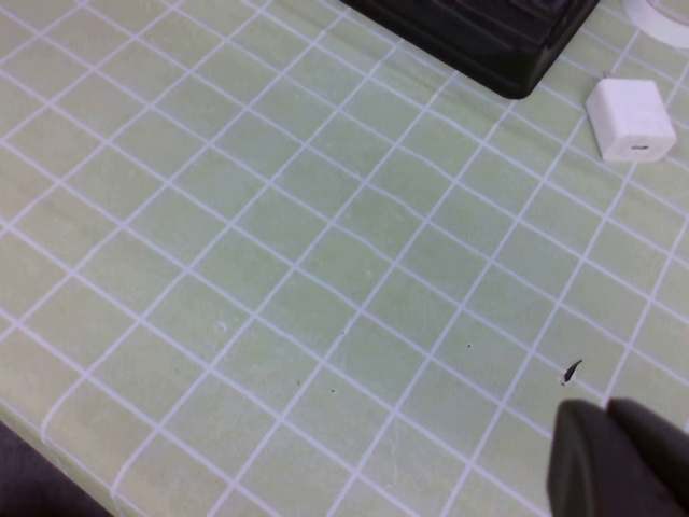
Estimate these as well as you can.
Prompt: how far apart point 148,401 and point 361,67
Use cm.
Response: 28.9 cm

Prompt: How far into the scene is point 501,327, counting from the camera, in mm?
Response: 406 mm

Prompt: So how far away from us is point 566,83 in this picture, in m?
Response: 0.519 m

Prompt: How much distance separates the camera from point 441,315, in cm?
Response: 40.4 cm

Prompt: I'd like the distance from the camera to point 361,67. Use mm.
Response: 494 mm

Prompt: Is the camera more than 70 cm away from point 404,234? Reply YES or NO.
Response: NO

